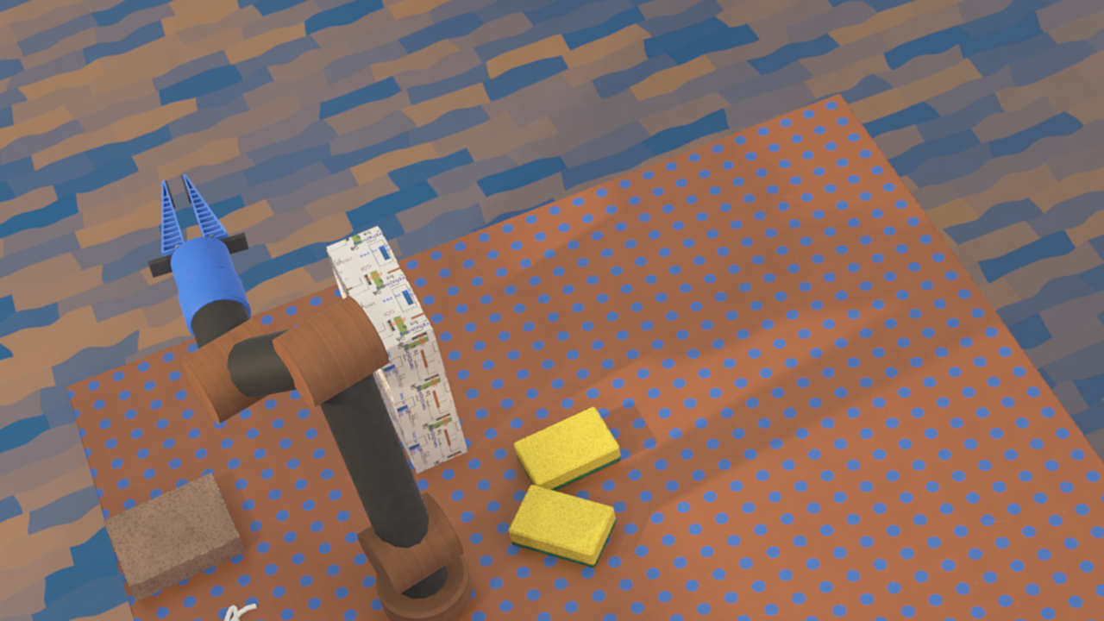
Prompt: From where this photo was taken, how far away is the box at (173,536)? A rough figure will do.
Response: 214 centimetres

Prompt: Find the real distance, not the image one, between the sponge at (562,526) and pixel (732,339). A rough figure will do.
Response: 31 centimetres

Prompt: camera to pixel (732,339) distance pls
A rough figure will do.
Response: 224 centimetres

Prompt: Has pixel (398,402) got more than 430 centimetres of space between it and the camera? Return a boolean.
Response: False

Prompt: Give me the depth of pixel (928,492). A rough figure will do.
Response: 208 centimetres

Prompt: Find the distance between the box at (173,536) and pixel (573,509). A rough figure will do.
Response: 42 centimetres

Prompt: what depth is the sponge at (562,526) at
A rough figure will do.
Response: 208 centimetres

